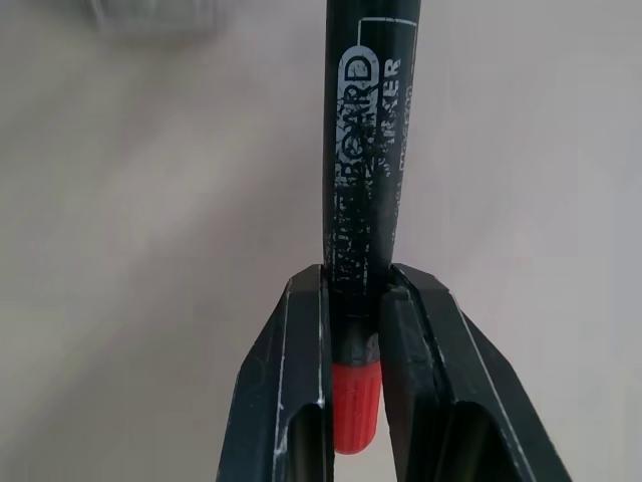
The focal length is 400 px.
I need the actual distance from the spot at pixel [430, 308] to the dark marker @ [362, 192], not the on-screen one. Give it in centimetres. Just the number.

2.4

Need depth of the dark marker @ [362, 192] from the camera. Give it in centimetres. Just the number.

7.3

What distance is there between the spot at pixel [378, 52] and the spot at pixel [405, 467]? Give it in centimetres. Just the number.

6.8

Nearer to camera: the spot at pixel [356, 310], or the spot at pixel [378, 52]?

spot at pixel [378, 52]

